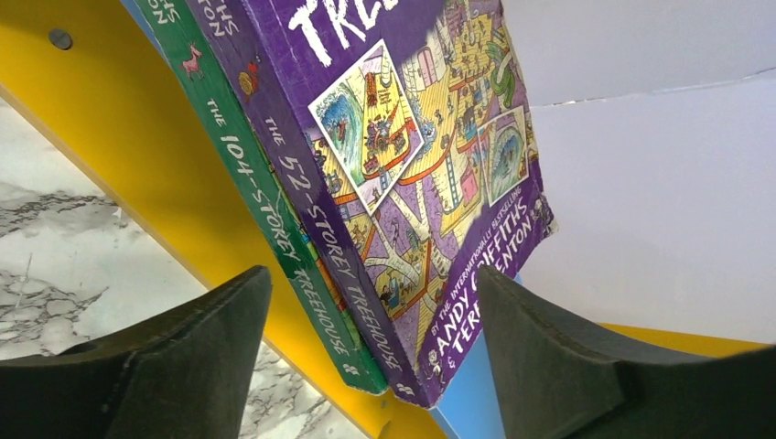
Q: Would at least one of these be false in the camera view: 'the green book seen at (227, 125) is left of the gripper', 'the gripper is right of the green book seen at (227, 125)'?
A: no
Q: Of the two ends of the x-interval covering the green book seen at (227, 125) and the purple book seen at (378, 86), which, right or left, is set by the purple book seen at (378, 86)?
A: right
